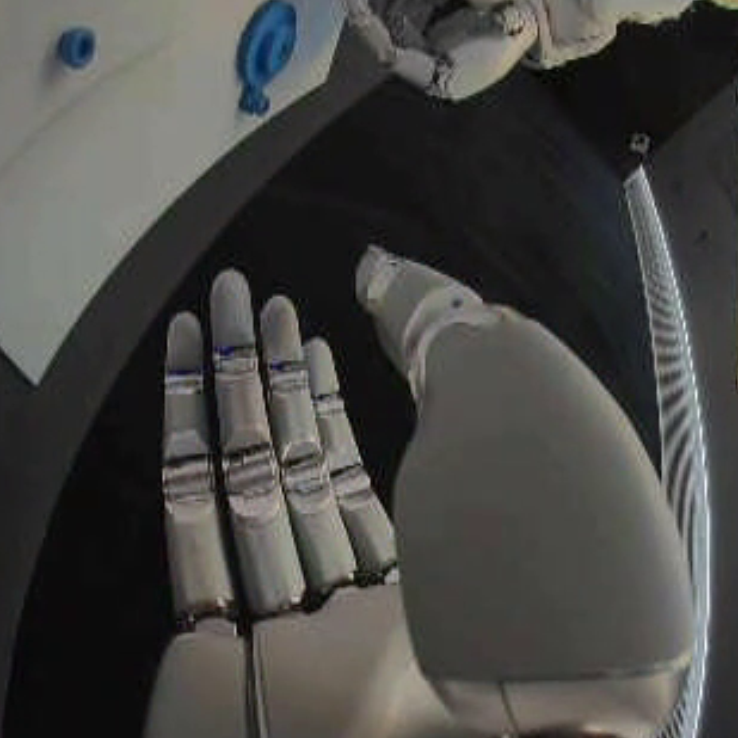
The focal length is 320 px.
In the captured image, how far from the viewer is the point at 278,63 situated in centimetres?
20.8

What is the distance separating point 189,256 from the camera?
11.32 inches

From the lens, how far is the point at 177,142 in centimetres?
18.5

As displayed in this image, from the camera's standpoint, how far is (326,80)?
34.2cm

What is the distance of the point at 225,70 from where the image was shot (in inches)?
7.24

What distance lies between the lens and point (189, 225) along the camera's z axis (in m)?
0.265

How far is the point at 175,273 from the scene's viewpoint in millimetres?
276

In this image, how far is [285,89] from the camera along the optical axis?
273mm

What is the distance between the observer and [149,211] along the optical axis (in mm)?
193
